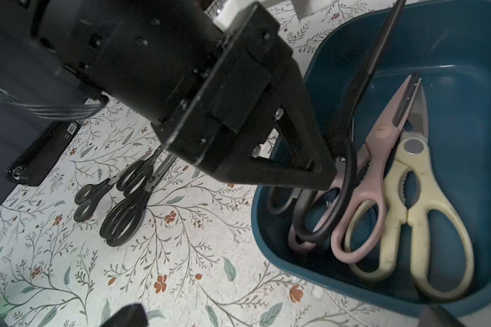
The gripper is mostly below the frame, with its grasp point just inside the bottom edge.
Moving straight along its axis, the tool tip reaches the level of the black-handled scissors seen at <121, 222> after 237 mm.
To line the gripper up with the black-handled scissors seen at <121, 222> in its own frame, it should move 216 mm left and 154 mm down.
